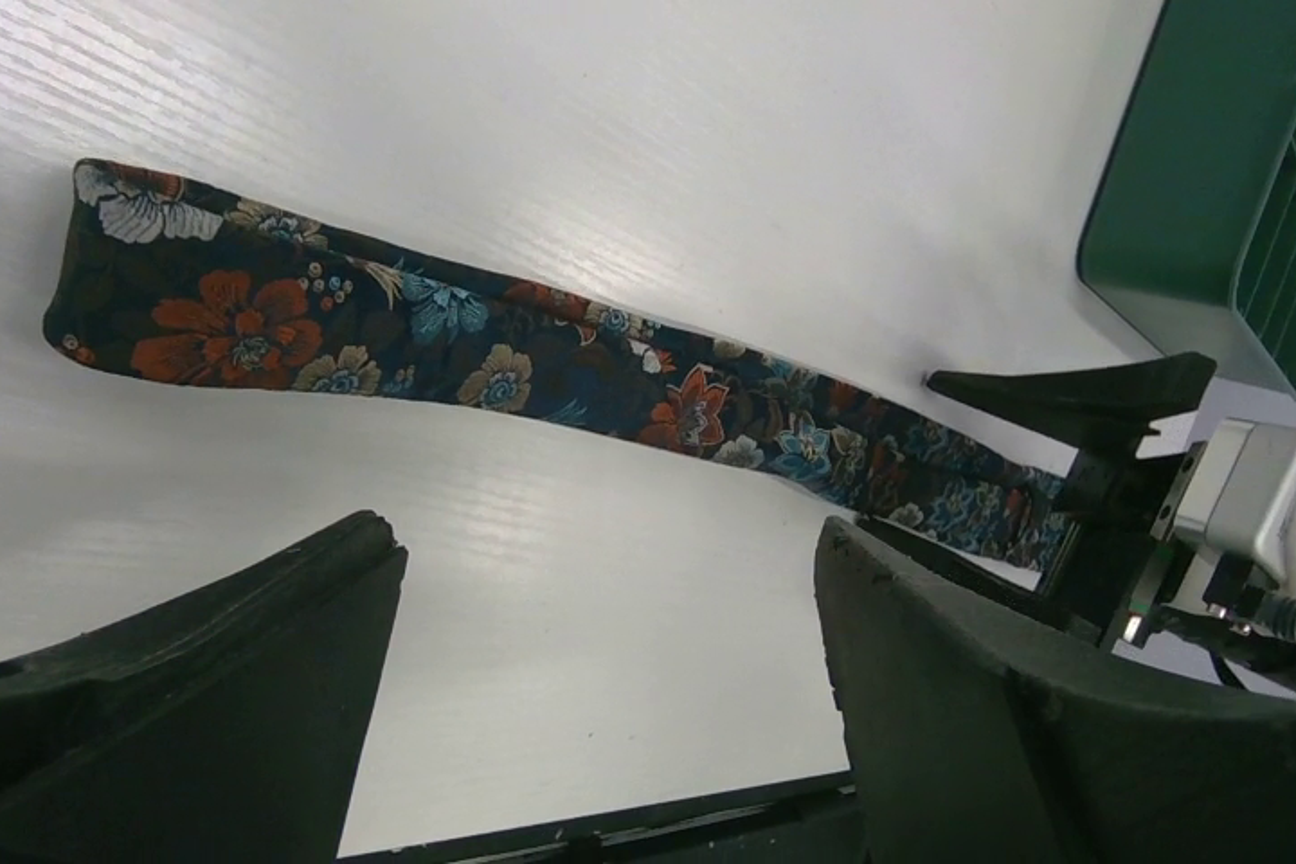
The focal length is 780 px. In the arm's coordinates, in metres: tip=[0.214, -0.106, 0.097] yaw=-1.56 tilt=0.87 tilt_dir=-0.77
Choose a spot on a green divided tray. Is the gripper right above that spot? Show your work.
Green divided tray: at (1230, 225)
Spot straight below the gripper: (406, 422)
Offset right in the picture ≈ 0.426 m
Offset up in the picture ≈ 0.044 m
Picture right, in the arm's axes = (cos(yaw), sin(yaw)) = (cos(-1.56), sin(-1.56)) = (0.011, -1.000)
Picture up, in the arm's axes = (-sin(yaw), cos(yaw)) = (1.000, 0.011)
Move = offset right · picture right + offset up · picture up = 0.426 · (0.011, -1.000) + 0.044 · (1.000, 0.011) = (0.049, -0.426) m
Goal = tip + move = (0.214, -0.106) + (0.049, -0.426) = (0.263, -0.532) m
Length of the move = √(0.049² + (-0.426)²) = 0.429 m
Lined up (within 0.02 m)? 0.429 ≥ 0.02, so no
